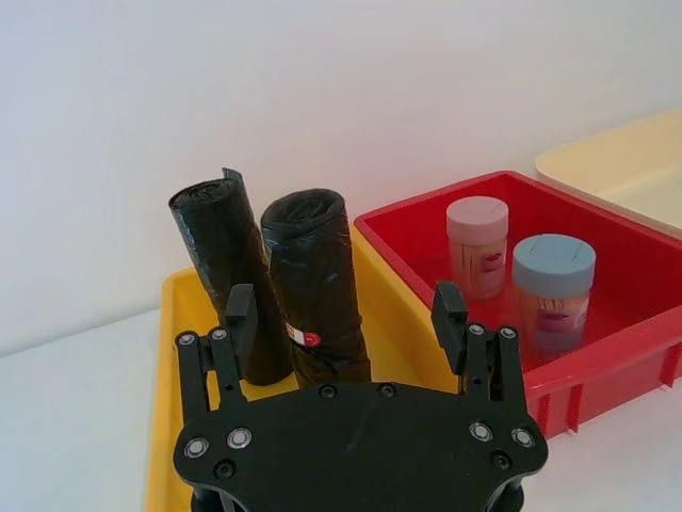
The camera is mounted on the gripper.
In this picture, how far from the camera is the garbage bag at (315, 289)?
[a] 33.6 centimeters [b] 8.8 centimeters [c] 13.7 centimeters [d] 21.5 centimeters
[d] 21.5 centimeters
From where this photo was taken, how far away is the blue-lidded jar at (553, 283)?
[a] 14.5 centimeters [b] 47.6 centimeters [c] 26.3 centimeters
[c] 26.3 centimeters
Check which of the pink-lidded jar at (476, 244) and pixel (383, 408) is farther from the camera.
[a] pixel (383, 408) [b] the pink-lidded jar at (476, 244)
[b] the pink-lidded jar at (476, 244)
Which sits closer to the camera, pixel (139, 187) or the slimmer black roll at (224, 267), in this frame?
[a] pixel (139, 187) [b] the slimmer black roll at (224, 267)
[b] the slimmer black roll at (224, 267)
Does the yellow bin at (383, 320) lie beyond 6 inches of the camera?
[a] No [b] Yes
[b] Yes
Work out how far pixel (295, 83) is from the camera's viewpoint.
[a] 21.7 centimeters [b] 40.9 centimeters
[b] 40.9 centimeters
